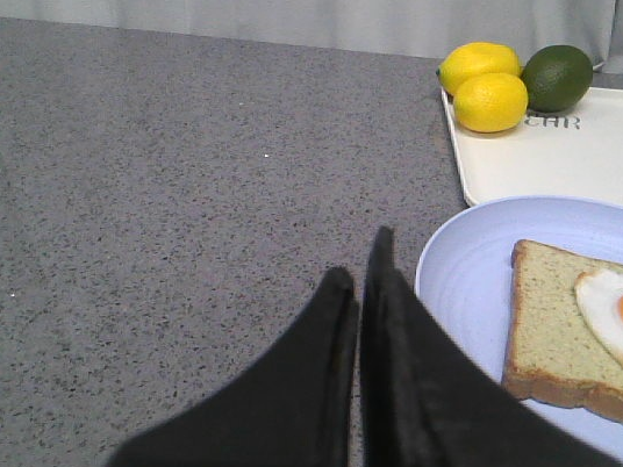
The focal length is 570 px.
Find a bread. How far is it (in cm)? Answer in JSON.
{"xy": [557, 364], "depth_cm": 29.3}
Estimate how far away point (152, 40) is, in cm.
69.2
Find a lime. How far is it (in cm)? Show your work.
Position in the image: (557, 76)
Edge pixels: (549, 47), (566, 107)
Apparent size = sqrt((566 - 549)^2 + (107 - 47)^2) = 62 px
Physical size ≈ 6.4 cm
Depth = focal length * physical size / apparent size = 570 * 6.4 / 62 = 58.8 cm
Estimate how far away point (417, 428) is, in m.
0.067
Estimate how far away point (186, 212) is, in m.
0.411
